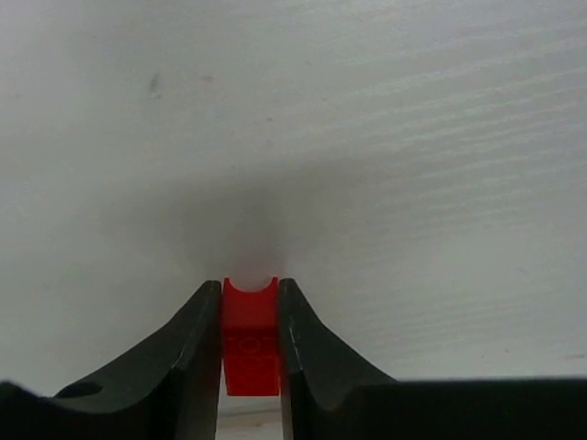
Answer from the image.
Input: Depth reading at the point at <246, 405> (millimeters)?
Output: 171 mm.
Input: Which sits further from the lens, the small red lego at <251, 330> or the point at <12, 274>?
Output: The point at <12, 274>.
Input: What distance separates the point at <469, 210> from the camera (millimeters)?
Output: 152 mm.
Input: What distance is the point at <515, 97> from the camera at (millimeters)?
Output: 143 mm.
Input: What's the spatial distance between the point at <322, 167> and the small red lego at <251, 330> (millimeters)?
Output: 52 mm.
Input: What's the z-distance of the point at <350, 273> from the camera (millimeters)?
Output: 159 mm.
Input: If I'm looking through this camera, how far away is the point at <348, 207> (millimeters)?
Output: 154 mm.
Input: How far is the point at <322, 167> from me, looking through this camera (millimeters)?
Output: 150 mm.
